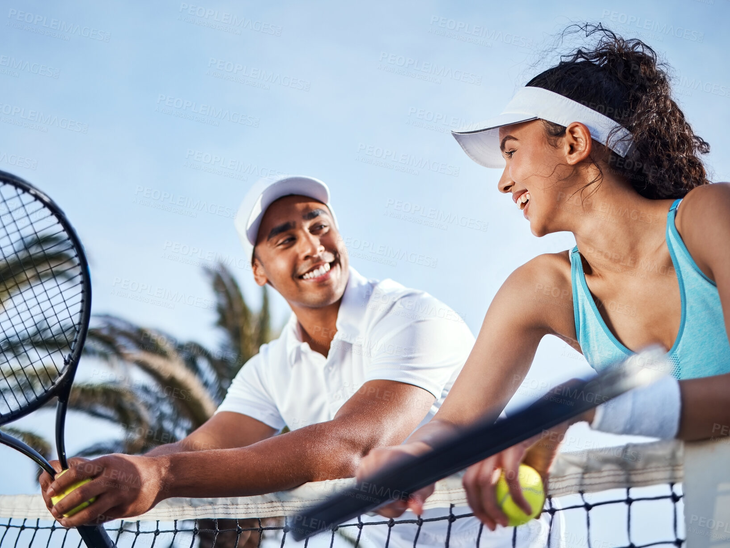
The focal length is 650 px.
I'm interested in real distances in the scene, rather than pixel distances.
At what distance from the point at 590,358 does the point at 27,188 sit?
1907mm

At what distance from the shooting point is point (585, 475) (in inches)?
60.2

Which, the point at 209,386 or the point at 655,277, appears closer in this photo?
the point at 655,277

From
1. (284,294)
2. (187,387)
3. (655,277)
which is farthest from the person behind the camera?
(187,387)

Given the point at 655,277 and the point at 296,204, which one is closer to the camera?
the point at 655,277

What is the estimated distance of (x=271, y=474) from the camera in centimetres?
211

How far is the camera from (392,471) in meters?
1.05

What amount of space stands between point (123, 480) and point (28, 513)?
119 cm

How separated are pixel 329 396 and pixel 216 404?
5988mm

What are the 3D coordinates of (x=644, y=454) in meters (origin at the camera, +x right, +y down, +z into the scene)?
(0.58, 0.37, 1.35)

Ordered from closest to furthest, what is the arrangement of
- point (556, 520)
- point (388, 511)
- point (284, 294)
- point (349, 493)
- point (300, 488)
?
point (349, 493) → point (388, 511) → point (300, 488) → point (556, 520) → point (284, 294)

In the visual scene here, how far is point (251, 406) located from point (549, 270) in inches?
73.3

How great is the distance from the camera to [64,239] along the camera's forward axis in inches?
91.1

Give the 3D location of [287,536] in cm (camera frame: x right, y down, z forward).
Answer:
(-24, 82, 204)

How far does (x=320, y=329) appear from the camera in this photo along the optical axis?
10.2 ft

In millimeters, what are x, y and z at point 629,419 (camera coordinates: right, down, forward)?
(478, 263, 1184)

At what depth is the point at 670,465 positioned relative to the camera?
133cm

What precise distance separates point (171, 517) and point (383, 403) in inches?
33.8

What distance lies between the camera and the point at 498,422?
3.27 feet

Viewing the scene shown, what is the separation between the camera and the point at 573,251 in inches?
77.1

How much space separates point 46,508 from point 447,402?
5.61 feet

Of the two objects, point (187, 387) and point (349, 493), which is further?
point (187, 387)

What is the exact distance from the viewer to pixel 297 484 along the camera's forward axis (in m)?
2.17
